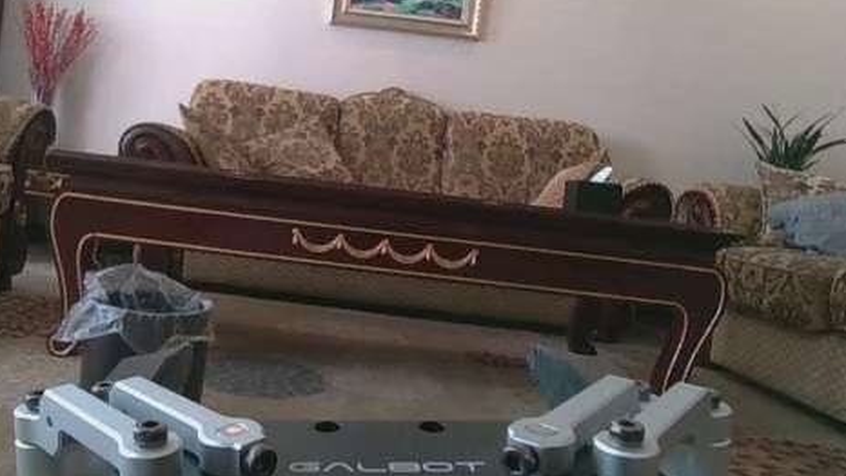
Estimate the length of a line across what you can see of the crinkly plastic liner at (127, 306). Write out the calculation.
Actual size: about 22.0 cm
Edges: (80, 300), (209, 318)
Size in pixels = sqrt((209 - 80)^2 + (318 - 300)^2) = 130 px
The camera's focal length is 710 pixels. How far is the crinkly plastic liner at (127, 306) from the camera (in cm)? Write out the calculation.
Depth = focal length * actual size / size in pixels = 710 * 22.0 / 130 = 120.2 cm
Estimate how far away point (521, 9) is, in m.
3.812
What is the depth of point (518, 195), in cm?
337.3
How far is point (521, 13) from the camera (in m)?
3.813
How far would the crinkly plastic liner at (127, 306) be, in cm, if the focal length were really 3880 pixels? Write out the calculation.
Depth = focal length * actual size / size in pixels = 3880 * 22.0 / 130 = 656.6 cm
